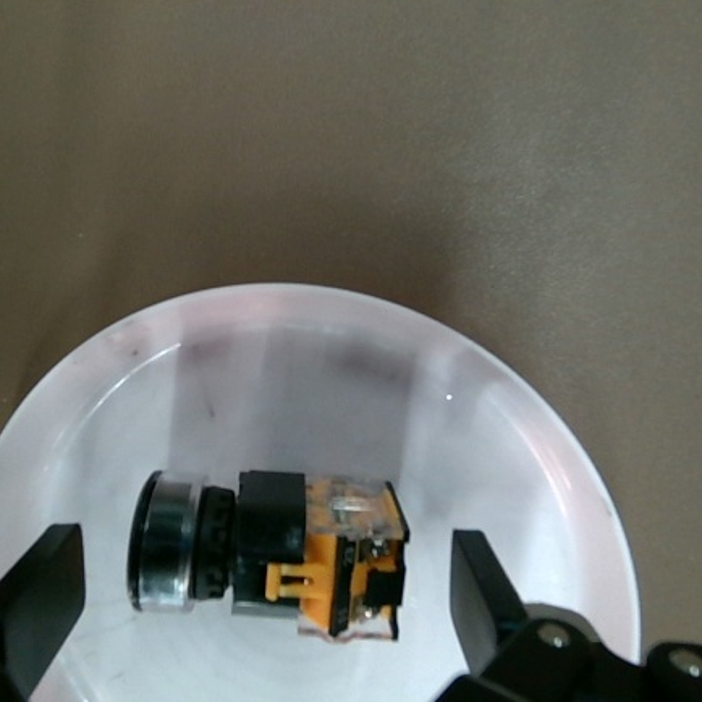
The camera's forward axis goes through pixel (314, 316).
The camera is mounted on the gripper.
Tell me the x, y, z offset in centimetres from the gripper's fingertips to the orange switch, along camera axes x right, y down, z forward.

[0.1, -0.3, -1.7]

